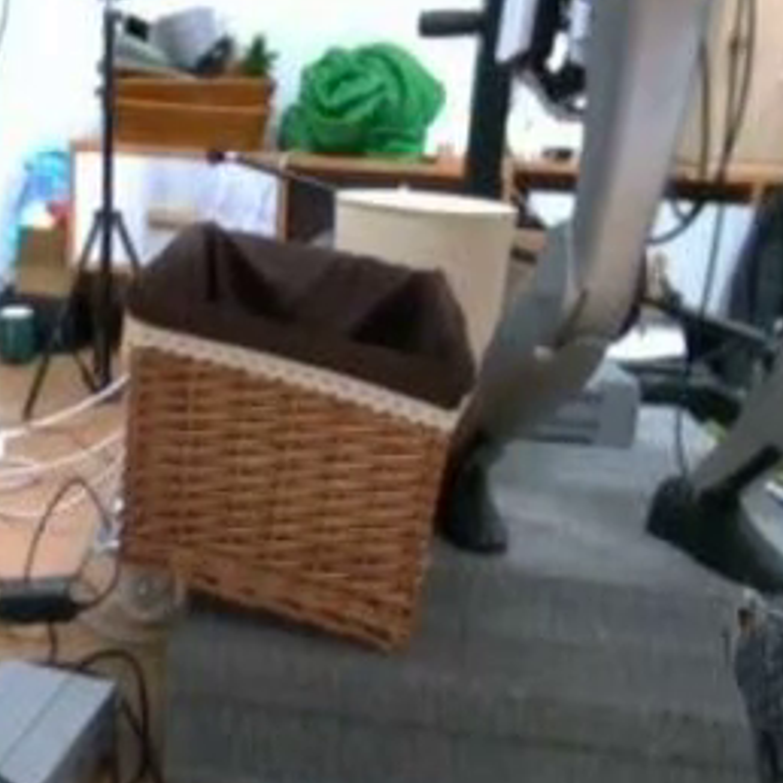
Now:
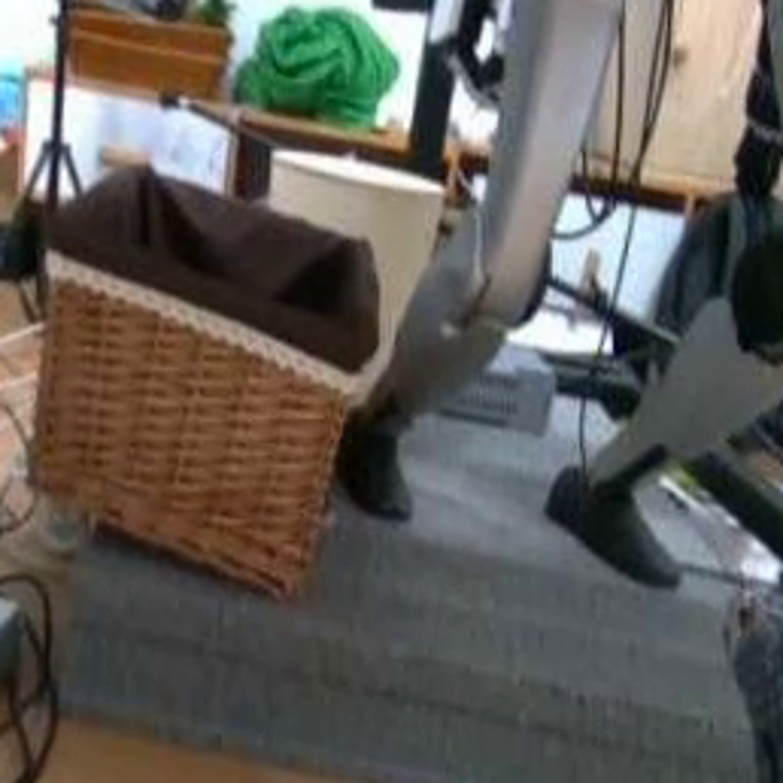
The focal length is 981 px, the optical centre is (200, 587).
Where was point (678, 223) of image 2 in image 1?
[747, 214]
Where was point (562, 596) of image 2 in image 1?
[680, 615]
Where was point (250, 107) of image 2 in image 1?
[296, 152]
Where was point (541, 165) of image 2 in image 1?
[633, 171]
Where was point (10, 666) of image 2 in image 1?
[110, 747]
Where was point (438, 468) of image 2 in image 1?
[527, 495]
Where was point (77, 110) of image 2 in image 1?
[125, 177]
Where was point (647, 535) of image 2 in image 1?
[762, 541]
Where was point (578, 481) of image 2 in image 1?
[680, 492]
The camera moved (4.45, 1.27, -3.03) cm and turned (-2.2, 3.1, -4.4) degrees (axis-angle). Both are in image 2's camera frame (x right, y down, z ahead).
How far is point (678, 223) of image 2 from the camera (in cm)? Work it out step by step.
Match in image 1: (747, 214)
Lens distortion: small, but non-square pixels can throw off triangulation
Depth by eye ≈ 221.4 cm
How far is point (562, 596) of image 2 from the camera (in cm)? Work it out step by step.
Match in image 1: (680, 615)
Lens distortion: small
With the camera's turn undone = (680, 615) rotated by (2.2, -3.1, 4.4) degrees = (613, 611)
Shift in x = 613 - 562 = 51 px
Pixels from centre = 613 - 200 = 413 px
Depth = (focal length · move right - pixels from centre · move ahead) / shift = (981 · 4.45 - 413 · (-3.03)) / 51 = (4365.45 - (-1251.39)) / 51 = 5616.84 / 51 = 110.1 cm
